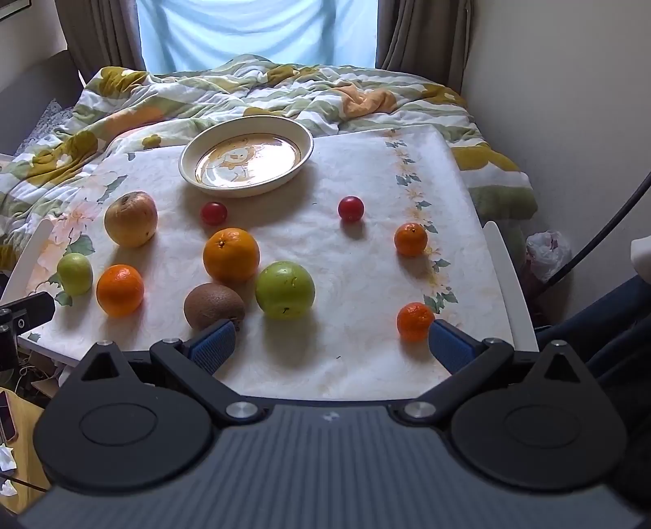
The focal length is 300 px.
depth to the small mandarin	9.8 in.
est. distance the brown kiwi located at x=214, y=305 to the small mandarin located at x=414, y=321	6.7 in.
range to the brown kiwi	9.4 in.
breadth of the big green apple	2.0 in.
the big green apple or the cream shallow bowl farther away	The cream shallow bowl.
line length the big green apple located at x=284, y=289 to the cream shallow bowl located at x=248, y=156	10.4 in.
